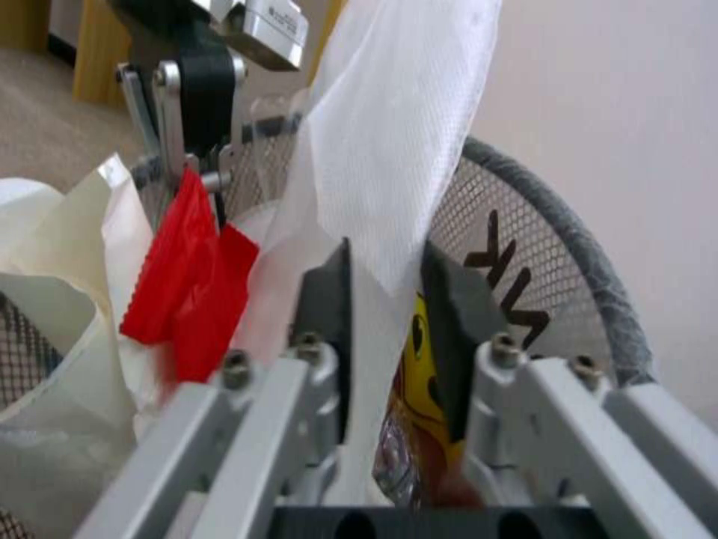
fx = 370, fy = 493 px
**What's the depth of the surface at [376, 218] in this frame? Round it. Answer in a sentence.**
Relative to the camera, the surface at [376, 218] sits at a depth of 0.13 m.

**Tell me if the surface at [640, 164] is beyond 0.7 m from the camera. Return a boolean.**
true

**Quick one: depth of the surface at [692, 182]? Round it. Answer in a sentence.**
The camera sees the surface at [692, 182] at a depth of 1.04 m.

